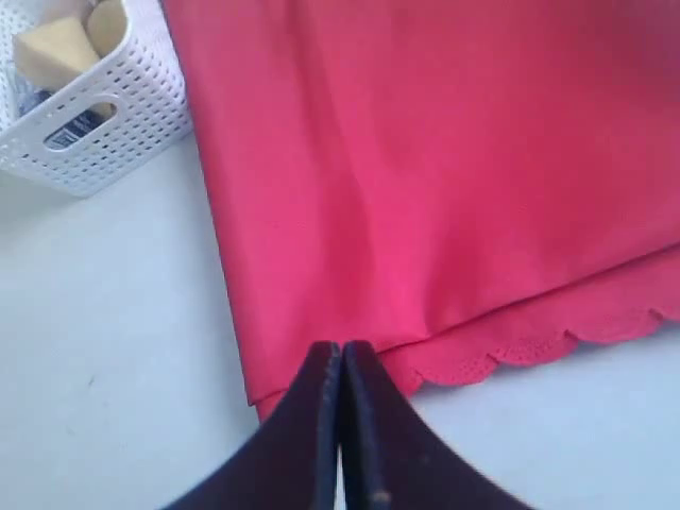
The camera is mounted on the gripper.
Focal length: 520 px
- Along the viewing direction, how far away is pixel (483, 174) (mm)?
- That's 281 millimeters.
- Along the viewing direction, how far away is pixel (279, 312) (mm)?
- That's 289 millimeters.
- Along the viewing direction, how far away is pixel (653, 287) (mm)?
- That's 232 millimeters.
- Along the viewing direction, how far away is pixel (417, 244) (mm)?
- That's 281 millimeters.
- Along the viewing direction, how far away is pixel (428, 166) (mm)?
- That's 295 millimeters.
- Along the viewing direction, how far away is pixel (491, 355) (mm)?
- That's 251 millimeters.
